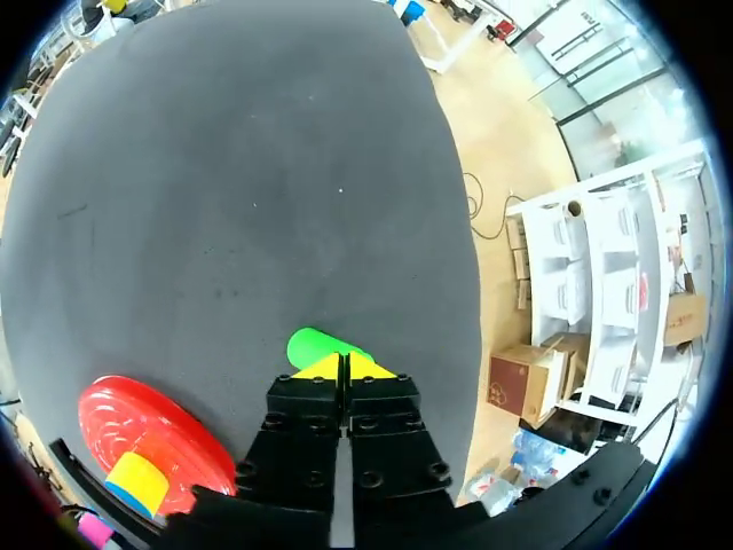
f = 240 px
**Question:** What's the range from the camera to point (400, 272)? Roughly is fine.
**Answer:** Depth: 0.17 m.

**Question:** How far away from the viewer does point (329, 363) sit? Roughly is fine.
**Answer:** Looks like 0.10 m.

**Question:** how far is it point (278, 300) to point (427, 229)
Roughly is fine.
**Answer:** Looks like 0.12 m.

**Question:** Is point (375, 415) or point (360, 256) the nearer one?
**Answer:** Point (375, 415), it seems.

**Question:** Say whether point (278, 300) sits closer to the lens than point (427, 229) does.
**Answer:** yep

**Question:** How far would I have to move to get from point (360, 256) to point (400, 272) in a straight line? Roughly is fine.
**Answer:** Best guess: 0.03 m.

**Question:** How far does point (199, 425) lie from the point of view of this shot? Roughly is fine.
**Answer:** Close to 0.13 m.

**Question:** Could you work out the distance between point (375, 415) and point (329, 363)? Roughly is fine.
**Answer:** Approximately 0.04 m.

